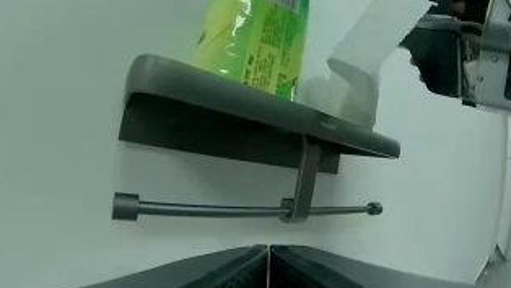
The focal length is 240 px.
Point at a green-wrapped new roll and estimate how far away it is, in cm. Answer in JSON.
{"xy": [257, 31], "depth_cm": 16.7}
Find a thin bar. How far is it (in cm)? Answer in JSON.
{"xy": [251, 212], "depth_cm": 17.6}
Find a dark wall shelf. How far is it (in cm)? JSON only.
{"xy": [235, 126], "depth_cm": 25.1}
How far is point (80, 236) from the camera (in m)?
0.169
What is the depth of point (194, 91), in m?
0.131
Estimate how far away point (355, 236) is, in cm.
37.1
